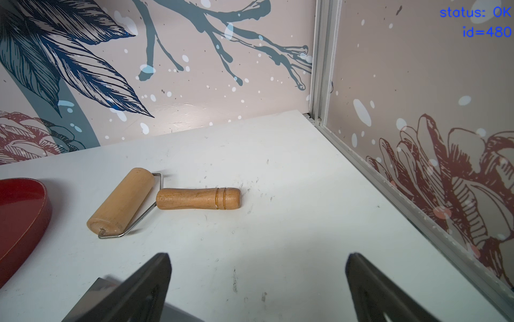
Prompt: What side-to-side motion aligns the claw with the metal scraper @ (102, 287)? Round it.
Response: left: 17 cm

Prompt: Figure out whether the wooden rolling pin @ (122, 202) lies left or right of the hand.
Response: left

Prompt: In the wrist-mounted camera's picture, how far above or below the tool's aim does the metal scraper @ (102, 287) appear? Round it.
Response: down: 12 cm

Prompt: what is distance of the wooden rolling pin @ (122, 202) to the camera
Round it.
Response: 25 cm

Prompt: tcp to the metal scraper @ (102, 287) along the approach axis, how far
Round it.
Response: 5 cm

